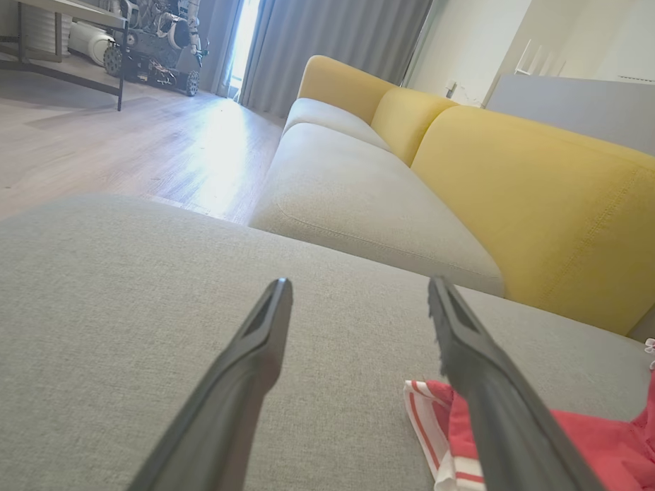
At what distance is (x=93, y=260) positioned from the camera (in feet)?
1.04

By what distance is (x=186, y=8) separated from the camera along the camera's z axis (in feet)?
9.46

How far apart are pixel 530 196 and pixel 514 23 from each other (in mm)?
1415

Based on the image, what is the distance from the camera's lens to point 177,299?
299 mm

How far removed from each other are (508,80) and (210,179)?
1505 mm

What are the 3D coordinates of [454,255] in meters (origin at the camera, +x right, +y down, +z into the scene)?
(0.273, 0.021, 0.722)

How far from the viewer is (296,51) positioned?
3395 mm

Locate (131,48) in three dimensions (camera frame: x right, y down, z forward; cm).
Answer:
(-149.2, -150.9, 276.3)

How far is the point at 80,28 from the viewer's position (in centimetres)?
277.2

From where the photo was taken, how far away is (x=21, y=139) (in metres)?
1.32

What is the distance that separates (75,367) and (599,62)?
79.80 inches

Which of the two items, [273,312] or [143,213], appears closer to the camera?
[273,312]

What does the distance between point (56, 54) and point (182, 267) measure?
312.1cm

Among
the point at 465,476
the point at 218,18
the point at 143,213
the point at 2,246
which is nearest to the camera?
the point at 465,476

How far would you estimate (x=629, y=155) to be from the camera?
636 millimetres

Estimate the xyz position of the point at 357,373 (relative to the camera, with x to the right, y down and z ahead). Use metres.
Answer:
(0.025, 0.104, 0.277)

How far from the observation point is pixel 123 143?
1.61 m

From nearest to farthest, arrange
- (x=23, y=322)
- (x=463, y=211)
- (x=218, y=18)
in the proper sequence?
(x=23, y=322) → (x=463, y=211) → (x=218, y=18)

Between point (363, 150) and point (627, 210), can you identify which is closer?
point (627, 210)

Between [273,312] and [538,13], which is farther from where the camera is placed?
[538,13]

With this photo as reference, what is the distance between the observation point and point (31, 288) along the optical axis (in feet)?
0.89

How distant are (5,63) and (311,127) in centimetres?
173.8

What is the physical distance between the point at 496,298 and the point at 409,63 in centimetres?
354.5
